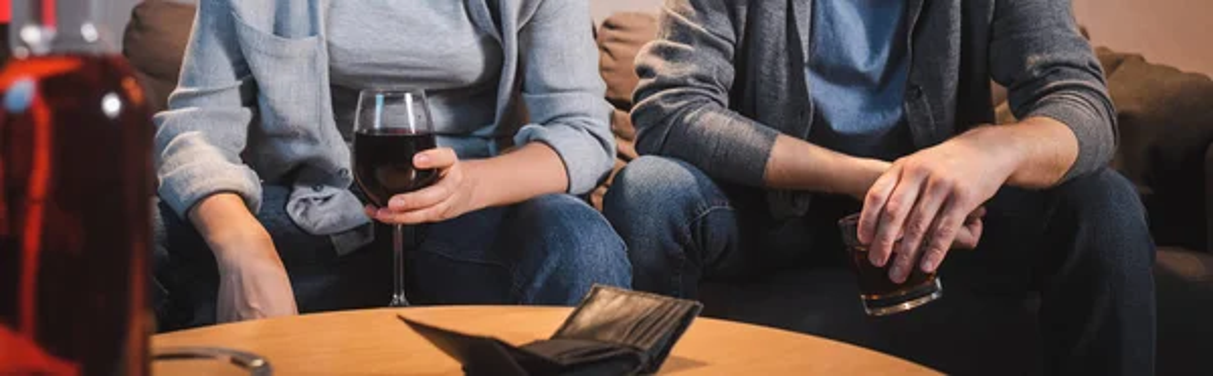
Operator: Let me know whether the wine glass seen at <393, 158> is farther from the camera than 1.3 m. (Y/N)
Robot: Y
Operator: Let me know whether point <1013, 33> is farther from the camera than 6 m. (Y/N)
Robot: N
Operator: Let me know whether point <506, 35> is farther from the camera than 3.7 m. (Y/N)
Robot: N
Operator: Let me know whether point <619, 310> is farther from the camera than 0.91 m. (Y/N)
Robot: Y
Operator: Let me know whether point <922, 251> is farther from the camera than 1 m. (Y/N)
Robot: Y
Operator: Tell me the distance between point <619, 310> and the wine glass seen at <393, 158>. Round it.
Robot: About 0.4 m
